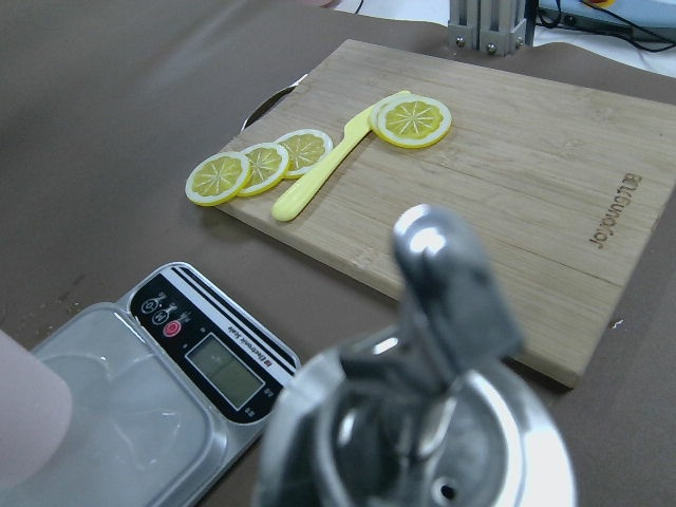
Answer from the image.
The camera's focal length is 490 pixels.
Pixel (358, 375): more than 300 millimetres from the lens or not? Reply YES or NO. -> NO.
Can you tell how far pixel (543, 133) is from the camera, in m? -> Roughly 0.365 metres.
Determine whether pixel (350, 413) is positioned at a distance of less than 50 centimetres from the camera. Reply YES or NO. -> YES.
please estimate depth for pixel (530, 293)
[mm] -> Roughly 285 millimetres.
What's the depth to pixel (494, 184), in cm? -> Roughly 34.3 centimetres.
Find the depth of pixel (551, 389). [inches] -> Roughly 10.4 inches.
